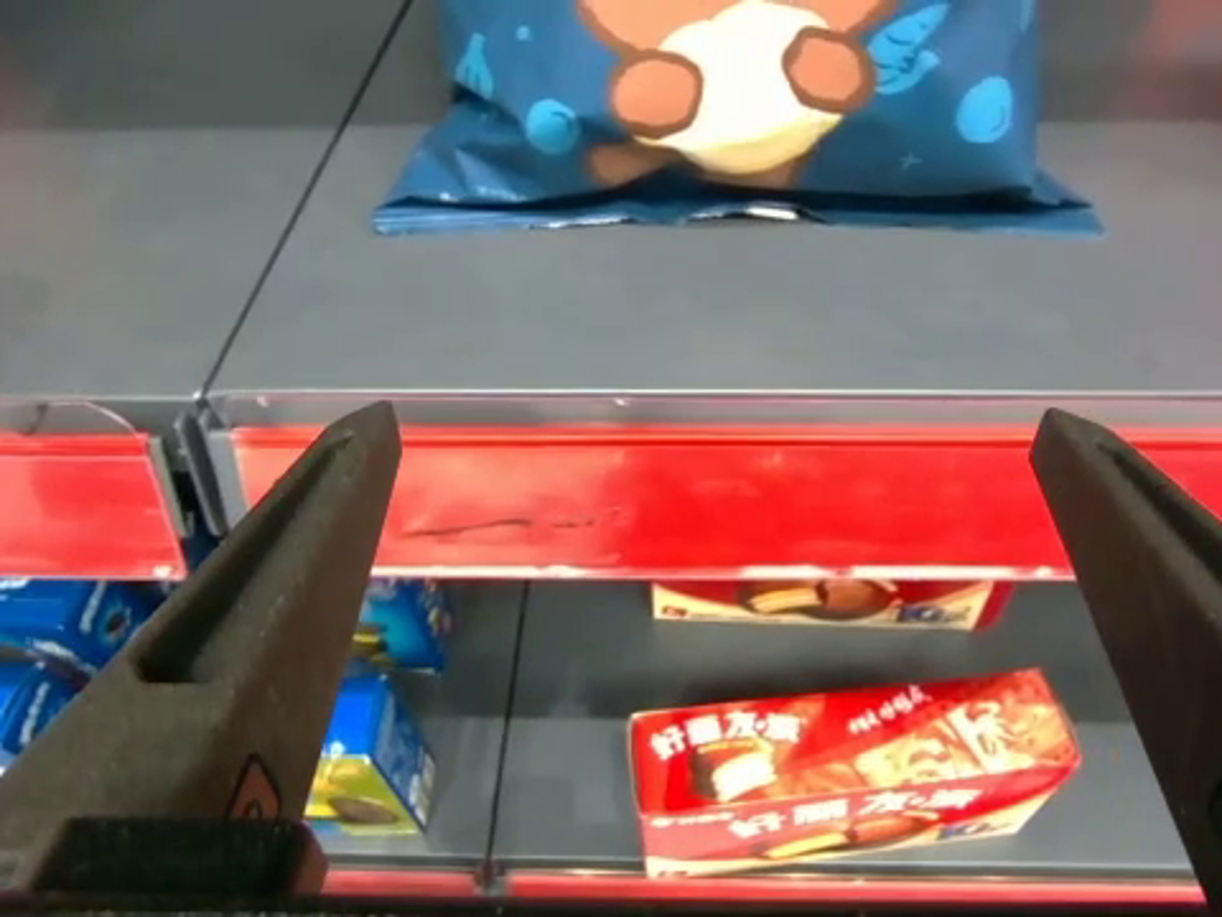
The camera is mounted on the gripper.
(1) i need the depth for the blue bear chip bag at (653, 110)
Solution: Approximately 22.0 cm.
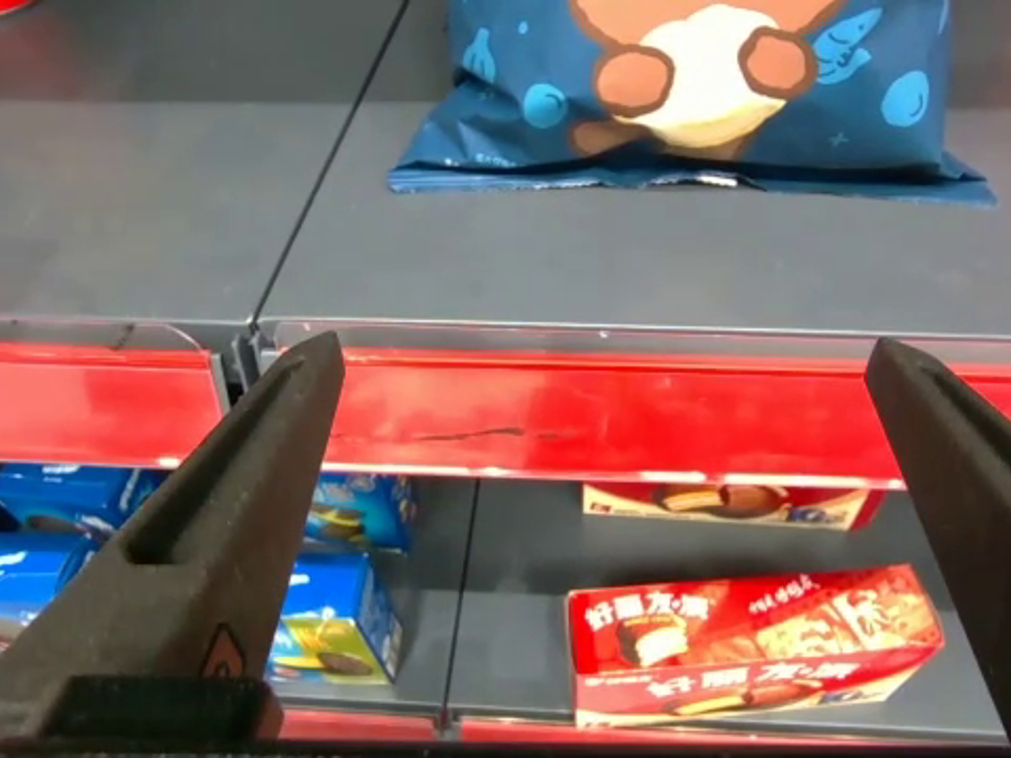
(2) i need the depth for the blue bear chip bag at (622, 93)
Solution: Approximately 22.1 cm.
